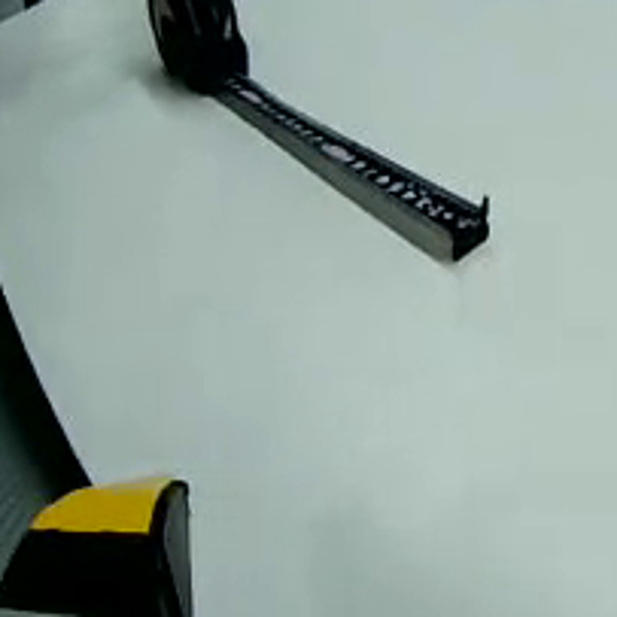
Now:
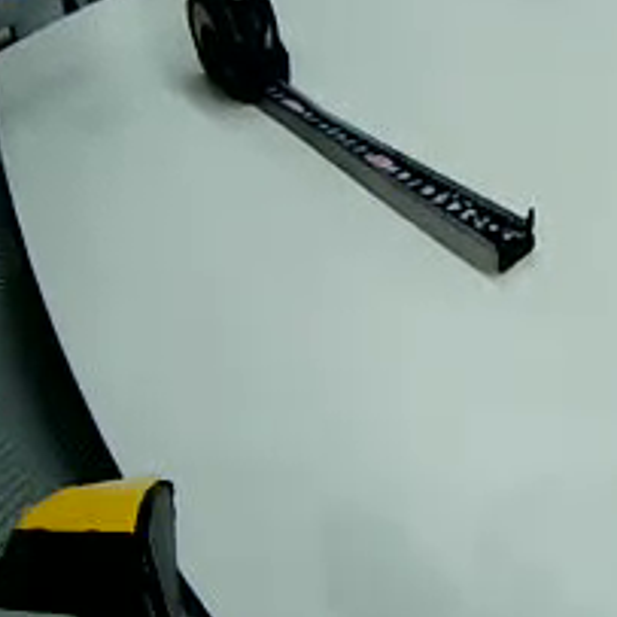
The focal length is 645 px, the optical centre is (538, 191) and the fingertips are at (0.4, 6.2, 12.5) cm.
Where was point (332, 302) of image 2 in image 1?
[290, 291]
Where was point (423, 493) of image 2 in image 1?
[387, 483]
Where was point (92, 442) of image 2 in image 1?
[54, 434]
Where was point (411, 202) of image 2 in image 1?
[368, 191]
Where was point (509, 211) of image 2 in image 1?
[463, 199]
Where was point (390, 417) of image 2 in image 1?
[351, 406]
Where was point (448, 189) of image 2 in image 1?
[403, 179]
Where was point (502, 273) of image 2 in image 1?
[457, 261]
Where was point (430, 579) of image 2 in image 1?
[398, 569]
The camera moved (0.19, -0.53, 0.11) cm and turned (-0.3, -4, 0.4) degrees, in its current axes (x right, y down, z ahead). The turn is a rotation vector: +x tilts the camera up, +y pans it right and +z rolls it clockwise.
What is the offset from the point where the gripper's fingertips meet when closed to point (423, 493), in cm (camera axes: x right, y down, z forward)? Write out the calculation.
Match in image 1: (387, 483)
Lens distortion: large, but it mostly cancels out here
Corrected for the turn = (387, 483) rotated by (0.3, 4, -0.4) degrees = (436, 476)
Shift in y = 476 - 493 = -17 px
Pixels from centre = 476 - 191 = 285 px
Depth = (focal length * move down - pixels from centre * move ahead) / shift = (645 * (-0.53) - 285 * 0.11) / (-17) = (-341.85 - 31.35) / (-17) = -373.2 / (-17) = 22.0 cm
Right of the camera ≈ -4.3 cm
Down from the camera ≈ 11.4 cm
From the fingertips = (right, down, depth) - fingertips = (-4.3, 11.4, 22.0) - (0.4, 6.2, 12.5) = (-4.7, 5.2, 9.5) cm
Would the fingertips close on that exact spot? no
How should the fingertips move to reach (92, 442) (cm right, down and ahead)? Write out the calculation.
Match in image 1: (54, 434)
Lens distortion: too large to triangulate
Estimated depth ≈ 22.1 cm
Right of the camera ≈ -19.9 cm
Down from the camera ≈ 11.2 cm
From the fingertips = (right, down, depth) - fingertips = (-19.9, 11.2, 22.1) - (0.4, 6.2, 12.5) = (-20.3, 5.0, 9.6) cm
Would the fingertips close on that exact spot? no
